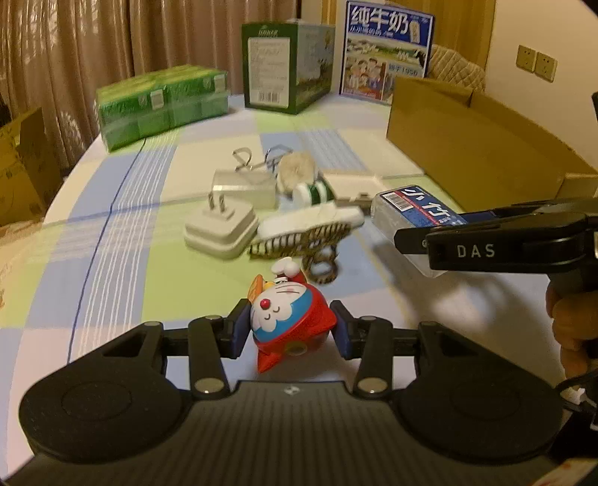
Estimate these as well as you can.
Out of the white plug adapter at x=221, y=228 and the floss box at x=415, y=213, which is closer in? floss box
how far is it the white case at x=310, y=221 to the floss box at x=415, y=213
Answer in millimetres. 111
I want to know how far the white case at x=310, y=221 is from the camera. Answer in millimetres. 282
